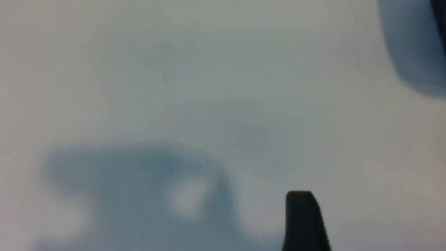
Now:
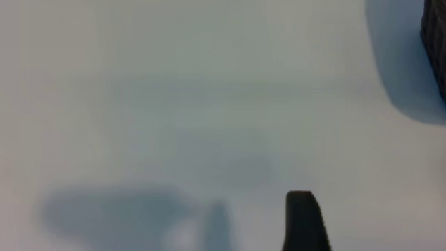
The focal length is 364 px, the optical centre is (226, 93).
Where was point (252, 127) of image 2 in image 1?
[254, 98]
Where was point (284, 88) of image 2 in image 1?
[287, 57]
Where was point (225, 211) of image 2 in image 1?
[226, 184]
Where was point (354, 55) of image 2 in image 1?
[360, 22]
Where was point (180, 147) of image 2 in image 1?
[180, 120]
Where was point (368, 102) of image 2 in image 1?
[373, 72]
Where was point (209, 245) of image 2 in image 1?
[211, 216]
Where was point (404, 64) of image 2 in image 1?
[411, 32]
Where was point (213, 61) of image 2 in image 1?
[213, 29]
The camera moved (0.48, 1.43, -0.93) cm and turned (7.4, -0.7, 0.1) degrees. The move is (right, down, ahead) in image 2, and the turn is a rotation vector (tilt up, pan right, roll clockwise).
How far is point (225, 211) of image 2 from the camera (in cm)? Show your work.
Match in image 1: (226, 184)
Lens distortion: small
Corrected for the turn = (226, 184) rotated by (-7.4, 0.7, -0.1) degrees = (231, 236)
Parallax in y = 236 - 211 = 25 px
Pixels from centre = 236 - 93 = 143 px
Depth = (focal length × move down - pixels from centre × move ahead) / parallax = (364 × 1.43 - 143 × (-0.93)) / 25 = (520.52 - (-132.99)) / 25 = 653.51 / 25 = 26.1 cm
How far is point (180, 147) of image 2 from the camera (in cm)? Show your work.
Match in image 1: (180, 120)
Lens distortion: small
Corrected for the turn = (180, 120) rotated by (-7.4, 0.7, -0.1) degrees = (184, 168)
Parallax in y = 168 - 147 = 21 px
Pixels from centre = 168 - 93 = 75 px
Depth = (focal length × move down - pixels from centre × move ahead) / parallax = (364 × 1.43 - 75 × (-0.93)) / 21 = (520.52 - (-69.75)) / 21 = 590.27 / 21 = 28.1 cm
